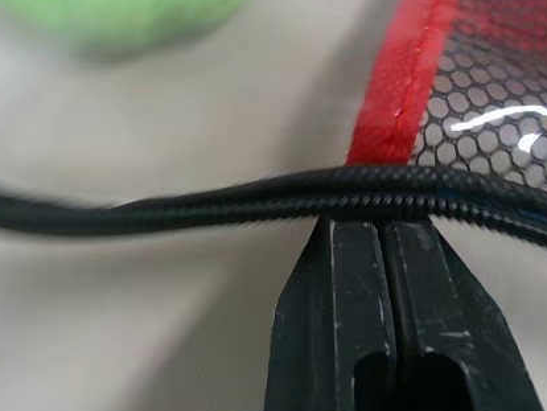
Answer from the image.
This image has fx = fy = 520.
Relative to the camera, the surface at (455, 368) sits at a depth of 2 in.
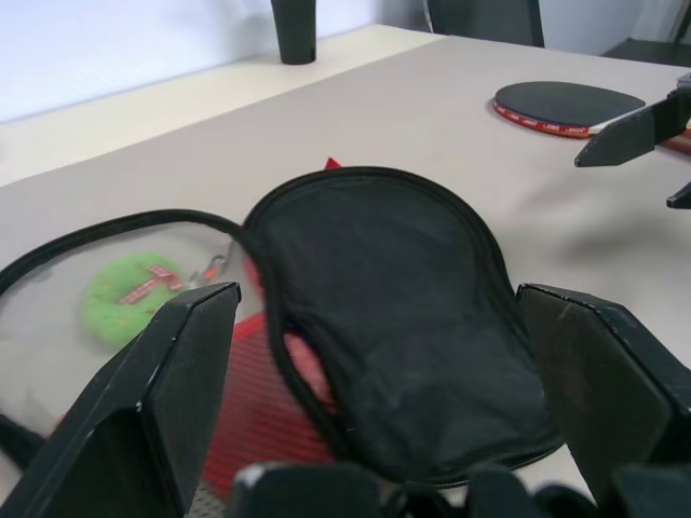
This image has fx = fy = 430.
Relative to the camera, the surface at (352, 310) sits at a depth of 10 in.
